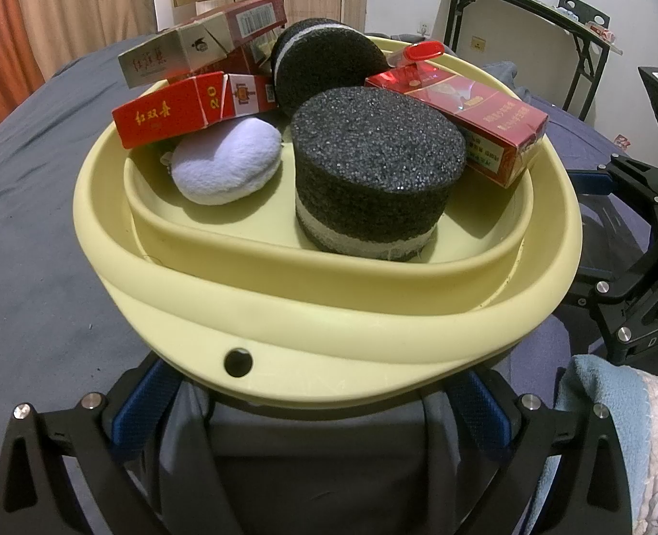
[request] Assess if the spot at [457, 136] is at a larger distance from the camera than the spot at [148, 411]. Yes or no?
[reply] yes
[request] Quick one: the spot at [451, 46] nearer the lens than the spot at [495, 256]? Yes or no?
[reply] no
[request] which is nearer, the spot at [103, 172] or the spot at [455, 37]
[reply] Of the spot at [103, 172] and the spot at [455, 37], nearest the camera position is the spot at [103, 172].
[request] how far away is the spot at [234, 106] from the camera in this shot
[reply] Measured from the camera, the spot at [234, 106] is 0.103 m away.
